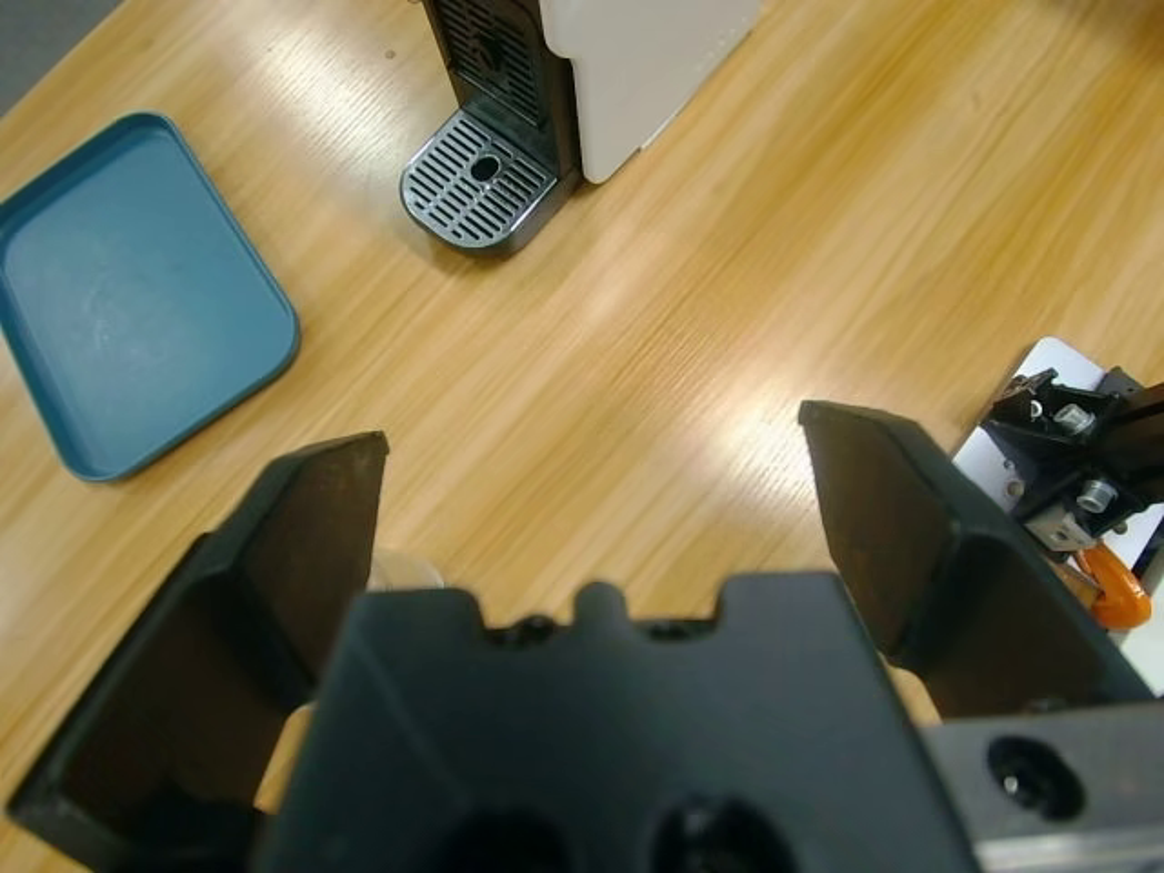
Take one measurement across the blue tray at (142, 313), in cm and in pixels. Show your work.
Real size ~ 17.3 cm
Edges: (19, 366), (237, 224)
Size in pixels = sqrt((237 - 19)**2 + (366 - 224)**2) = 260 px
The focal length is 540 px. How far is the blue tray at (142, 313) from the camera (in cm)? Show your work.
Distance = focal length * real size / size in pixels = 540 * 17.3 / 260 = 35.9 cm
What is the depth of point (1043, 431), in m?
0.292
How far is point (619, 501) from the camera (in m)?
0.323
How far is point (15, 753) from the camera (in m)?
0.313
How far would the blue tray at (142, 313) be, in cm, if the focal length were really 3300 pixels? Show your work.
Distance = focal length * real size / size in pixels = 3300 * 17.3 / 260 = 219.6 cm
